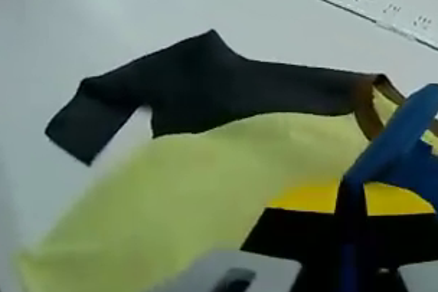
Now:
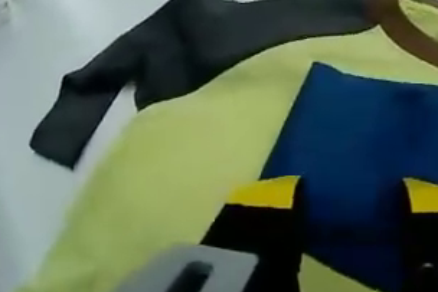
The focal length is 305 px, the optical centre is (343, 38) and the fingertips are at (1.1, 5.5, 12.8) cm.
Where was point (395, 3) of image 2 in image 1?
[370, 98]
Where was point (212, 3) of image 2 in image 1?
[223, 54]
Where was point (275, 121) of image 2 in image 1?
[264, 175]
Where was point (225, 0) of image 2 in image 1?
[235, 54]
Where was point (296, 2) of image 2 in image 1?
[293, 73]
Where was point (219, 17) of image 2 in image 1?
[228, 70]
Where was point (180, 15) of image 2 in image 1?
[195, 59]
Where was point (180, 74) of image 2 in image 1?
[191, 112]
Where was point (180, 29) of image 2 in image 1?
[194, 71]
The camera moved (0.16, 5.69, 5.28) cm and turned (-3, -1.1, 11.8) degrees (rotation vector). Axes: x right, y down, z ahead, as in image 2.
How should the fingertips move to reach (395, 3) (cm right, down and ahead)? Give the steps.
Same point in image 1: (370, 98)
Lens distortion: small
Without the rotation = (370, 98) rotated by (3, 1.1, -11.8) degrees = (386, 74)
Shift in y = 74 - 3 = 71 px
Pixels from centre = 74 - 38 = 36 px
Depth = (focal length * move down - pixels from centre * move ahead) / shift = (305 * 5.69 - 36 * 5.28) / 71 = (1735.45 - 190.08) / 71 = 1545.37 / 71 = 21.8 cm
Right of the camera = (x - centre x) * depth / focal length = (395 - 343) * 21.8 / 305 = 3.7 cm
Down from the camera = (y - centre y) * depth / focal length = (3 - 38) * 21.8 / 305 = -2.5 cm
Offset = (right, down, depth) - fingertips = (3.7, -2.5, 21.8) - (1.1, 5.5, 12.8) = (2.6, -8.0, 9.0) cm
Between the fingers? no
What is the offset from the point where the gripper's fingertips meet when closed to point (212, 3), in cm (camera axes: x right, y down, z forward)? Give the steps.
Same point in image 1: (223, 54)
Lens distortion: too large to triangulate
Depth by eye ≈ 23.4 cm
Right of the camera ≈ -10.8 cm
Down from the camera ≈ -2.9 cm
Offset = (right, down, depth) - fingertips = (-10.8, -2.9, 23.4) - (1.1, 5.5, 12.8) = (-11.9, -8.4, 10.6) cm
Between the fingers? no
